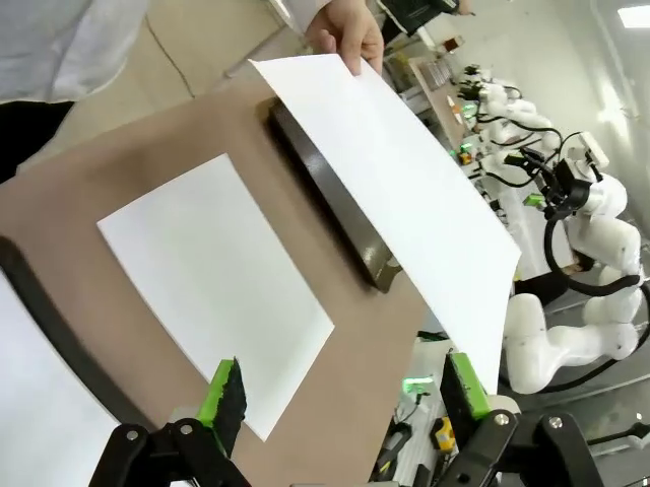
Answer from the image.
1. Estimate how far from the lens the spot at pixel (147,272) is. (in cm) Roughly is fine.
33
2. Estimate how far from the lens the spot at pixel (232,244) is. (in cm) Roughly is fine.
43
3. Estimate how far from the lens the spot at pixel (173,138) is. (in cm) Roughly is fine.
40
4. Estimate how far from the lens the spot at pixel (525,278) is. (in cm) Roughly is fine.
221
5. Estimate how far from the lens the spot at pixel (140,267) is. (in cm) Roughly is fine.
33
